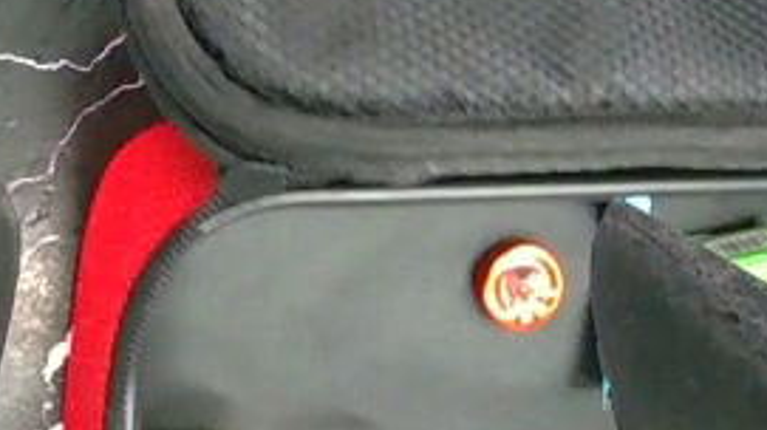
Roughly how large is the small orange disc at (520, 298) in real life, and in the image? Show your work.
Physical size ≈ 2.6 cm
Edges: (520, 241), (520, 332)
Size in pixels = 332 - 241 = 91 px
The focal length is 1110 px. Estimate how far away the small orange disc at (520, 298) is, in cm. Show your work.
Distance from the camera = focal length × physical size / size in pixels = 1110 × 2.6 / 91 = 31.7 cm
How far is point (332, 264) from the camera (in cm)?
31.3
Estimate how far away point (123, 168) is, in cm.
26.0
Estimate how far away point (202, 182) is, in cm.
21.9
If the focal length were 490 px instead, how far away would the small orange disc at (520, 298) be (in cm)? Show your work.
Distance from the camera = focal length × physical size / size in pixels = 490 × 2.6 / 91 = 14.0 cm
